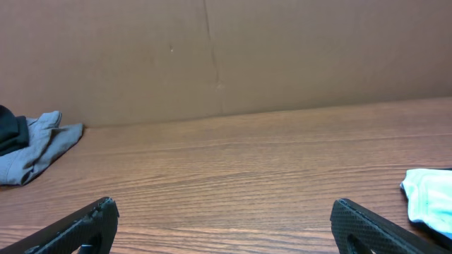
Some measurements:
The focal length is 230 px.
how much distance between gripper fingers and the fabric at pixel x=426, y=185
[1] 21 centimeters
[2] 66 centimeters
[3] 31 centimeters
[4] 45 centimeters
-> [3]
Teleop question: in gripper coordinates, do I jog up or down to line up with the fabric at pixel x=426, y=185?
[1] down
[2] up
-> [1]
